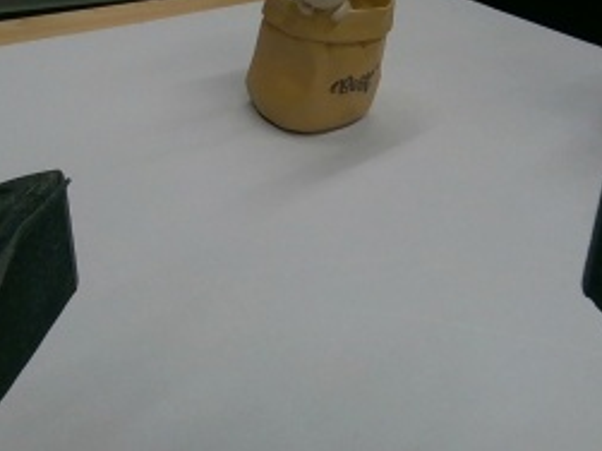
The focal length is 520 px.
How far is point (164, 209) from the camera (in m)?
0.251
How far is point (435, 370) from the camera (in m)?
0.195
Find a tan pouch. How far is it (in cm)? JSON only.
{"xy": [315, 61], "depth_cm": 29.4}
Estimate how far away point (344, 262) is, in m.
0.236
